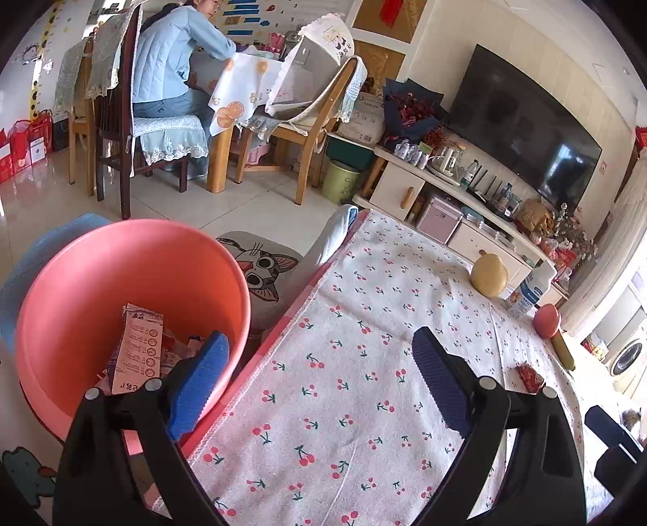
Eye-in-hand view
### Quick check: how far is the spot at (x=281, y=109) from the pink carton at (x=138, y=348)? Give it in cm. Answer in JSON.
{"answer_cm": 125.3}

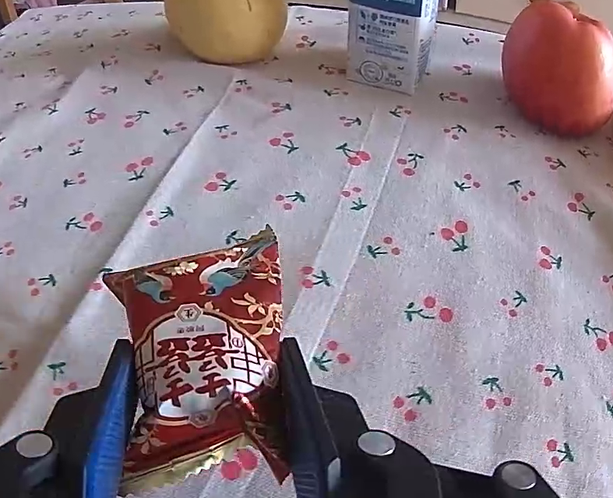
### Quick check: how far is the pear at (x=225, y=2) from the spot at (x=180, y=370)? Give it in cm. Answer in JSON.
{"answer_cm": 22.9}

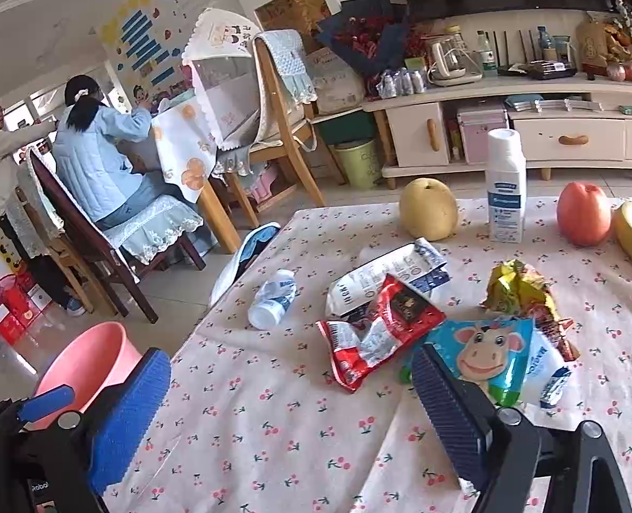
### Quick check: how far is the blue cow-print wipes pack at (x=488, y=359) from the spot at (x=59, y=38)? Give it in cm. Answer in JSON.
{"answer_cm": 430.5}

